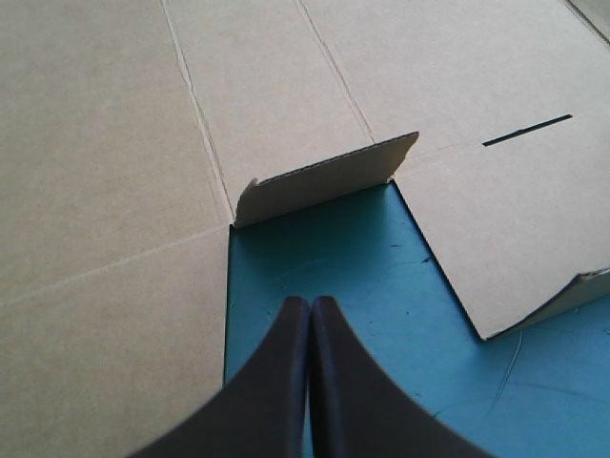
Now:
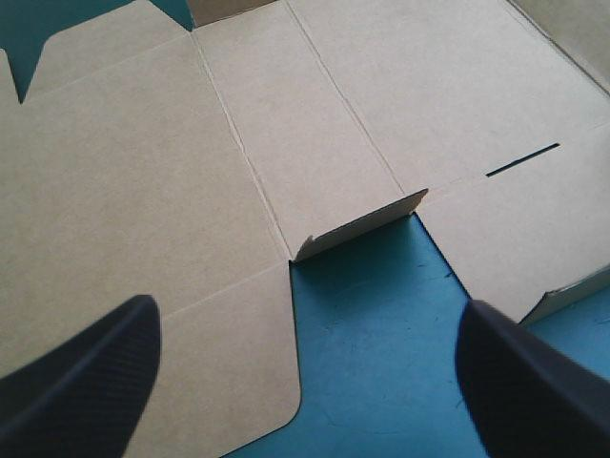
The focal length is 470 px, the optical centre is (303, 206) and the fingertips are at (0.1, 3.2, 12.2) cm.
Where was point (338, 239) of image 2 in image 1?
[294, 201]
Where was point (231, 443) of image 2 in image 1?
[120, 455]
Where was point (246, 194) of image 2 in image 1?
[187, 140]
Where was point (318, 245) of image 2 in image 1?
[265, 198]
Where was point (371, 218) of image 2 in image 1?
[337, 165]
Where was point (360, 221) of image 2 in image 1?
[322, 166]
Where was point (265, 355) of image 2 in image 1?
[183, 342]
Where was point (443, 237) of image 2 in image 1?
[425, 213]
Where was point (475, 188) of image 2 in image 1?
[468, 158]
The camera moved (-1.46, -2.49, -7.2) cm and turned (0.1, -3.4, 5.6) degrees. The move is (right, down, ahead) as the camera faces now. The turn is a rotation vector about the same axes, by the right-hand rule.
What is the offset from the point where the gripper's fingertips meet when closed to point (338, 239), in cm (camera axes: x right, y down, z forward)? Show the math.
In image 1: (294, 201)
Lens distortion: small
Without the rotation = (294, 201) rotated by (-0.1, 3.4, -5.6) degrees = (321, 201)
Shift in y = 201 - 239 = -38 px
Pixels from centre = 201 - 206 = -5 px
Depth = (focal length * move down - pixels from centre * move ahead) / shift = (470 * (-2.49) - (-5) * (-7.2)) / (-38) = (-1170.3 - 36) / (-38) = -1206.3 / (-38) = 31.7 cm
Right of the camera = (x - centre x) * depth / focal length = (338 - 303) * 31.7 / 470 = 2.4 cm
Down from the camera = (y - centre y) * depth / focal length = (239 - 206) * 31.7 / 470 = 2.2 cm
From the fingertips = (right, down, depth) - fingertips = (2.4, 2.2, 31.7) - (0.1, 3.2, 12.2) = (2.3, -1.0, 19.5) cm
Between the fingers? no
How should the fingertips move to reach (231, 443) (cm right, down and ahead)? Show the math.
In image 1: (120, 455)
Lens distortion: small
Without the rotation = (120, 455) rotated by (-0.1, 3.4, -5.6) degrees = (176, 466)
Shift in x = 176 - 231 = -55 px
Pixels from centre = 176 - 303 = -127 px
Depth = (focal length * move right - pixels from centre * move ahead) / shift = (470 * (-1.46) - (-127) * (-7.2)) / (-55) = (-686.2 - 914.4) / (-55) = -1600.6 / (-55) = 29.1 cm
Right of the camera ~ -4.5 cm
Down from the camera ~ 14.5 cm
From the fingertips = (right, down, depth) - fingertips = (-4.5, 14.5, 29.1) - (0.1, 3.2, 12.2) = (-4.6, 11.3, 16.9) cm
Between the fingers? no
